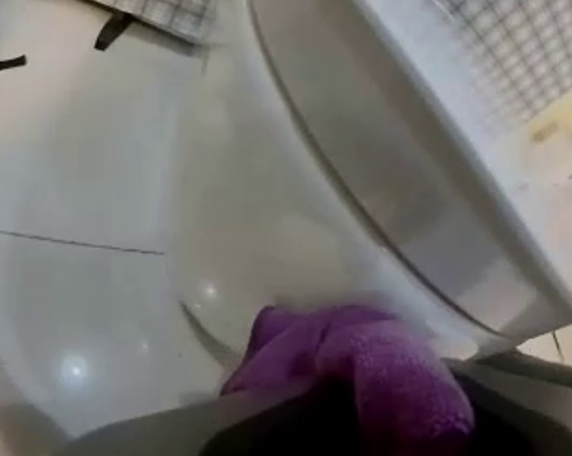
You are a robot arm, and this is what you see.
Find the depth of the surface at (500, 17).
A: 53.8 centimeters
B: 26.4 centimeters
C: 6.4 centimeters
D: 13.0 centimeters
A
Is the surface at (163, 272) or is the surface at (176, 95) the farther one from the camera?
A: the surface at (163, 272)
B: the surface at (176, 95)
B
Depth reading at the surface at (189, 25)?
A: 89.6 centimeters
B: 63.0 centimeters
B
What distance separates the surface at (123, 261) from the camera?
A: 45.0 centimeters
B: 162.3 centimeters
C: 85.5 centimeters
A
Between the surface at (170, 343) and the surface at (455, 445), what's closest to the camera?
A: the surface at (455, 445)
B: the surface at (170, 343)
A
